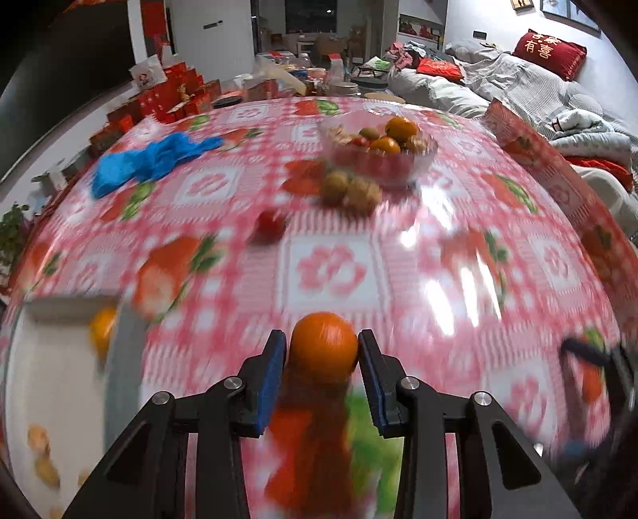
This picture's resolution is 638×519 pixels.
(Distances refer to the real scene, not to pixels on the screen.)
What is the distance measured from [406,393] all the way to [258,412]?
0.158 feet

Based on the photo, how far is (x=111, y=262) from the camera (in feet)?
0.588

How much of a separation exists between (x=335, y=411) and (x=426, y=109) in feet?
1.842

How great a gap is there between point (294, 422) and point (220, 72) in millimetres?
4831

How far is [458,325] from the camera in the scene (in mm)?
146

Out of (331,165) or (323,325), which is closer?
(323,325)

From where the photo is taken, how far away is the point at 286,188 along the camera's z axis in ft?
0.753

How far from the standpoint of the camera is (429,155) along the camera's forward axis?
7.64 inches

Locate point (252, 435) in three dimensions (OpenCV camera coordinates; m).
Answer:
(-0.022, 0.051, 0.063)

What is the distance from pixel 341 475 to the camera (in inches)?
3.79

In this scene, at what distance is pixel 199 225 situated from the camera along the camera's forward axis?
0.660 ft

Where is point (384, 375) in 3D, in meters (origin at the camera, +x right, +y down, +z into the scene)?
(0.023, 0.038, 0.082)

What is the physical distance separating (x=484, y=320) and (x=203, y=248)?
0.225m

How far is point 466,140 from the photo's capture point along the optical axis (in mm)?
336

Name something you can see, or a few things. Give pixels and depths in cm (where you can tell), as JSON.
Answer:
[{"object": "orange tangerine", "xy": [324, 346], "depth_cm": 9.5}, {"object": "white tray", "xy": [56, 359]}, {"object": "blue cloth", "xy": [148, 160], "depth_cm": 26.5}]

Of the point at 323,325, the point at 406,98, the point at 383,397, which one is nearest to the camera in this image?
the point at 383,397

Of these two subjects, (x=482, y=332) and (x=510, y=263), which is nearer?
(x=482, y=332)

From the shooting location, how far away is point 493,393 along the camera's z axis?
0.116 metres
